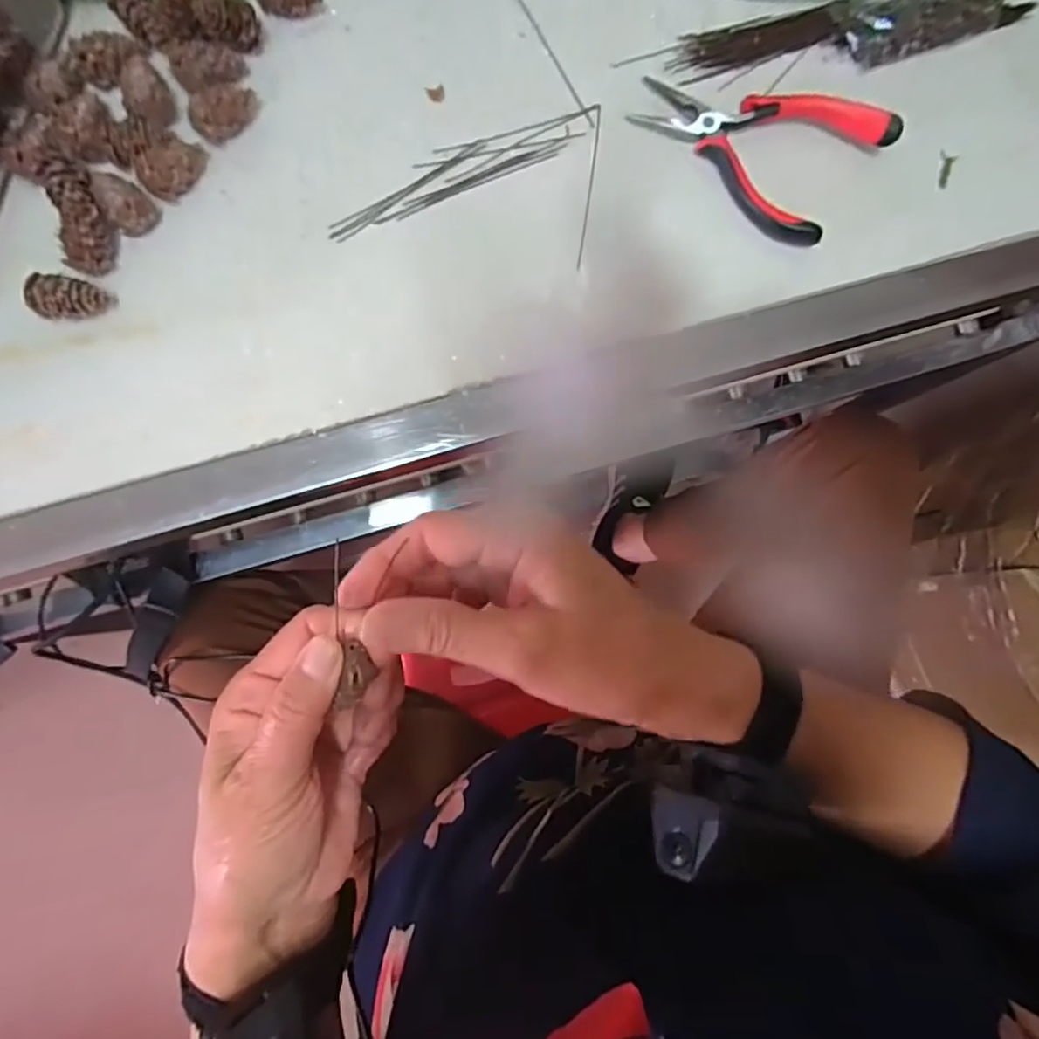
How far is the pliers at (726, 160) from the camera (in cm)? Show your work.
Opposite edges: (644, 114), (813, 245)
Actual span across the line of sight ≈ 12.1 cm
Span in the image = √((813 - 644)² + (245 - 114)²) = 214 px
Focal length ≈ 620 px
Depth = focal length · actual span / span in the image = 620 · 12.1 / 214 = 35.1 cm
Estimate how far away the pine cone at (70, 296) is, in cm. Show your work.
Opposite edges: (23, 295), (117, 298)
Actual span across the line of sight ≈ 4.8 cm
Span in the image = √((117 - 23)² + (298 - 295)²) = 94 px
Depth = focal length · actual span / span in the image = 620 · 4.8 / 94 = 31.7 cm
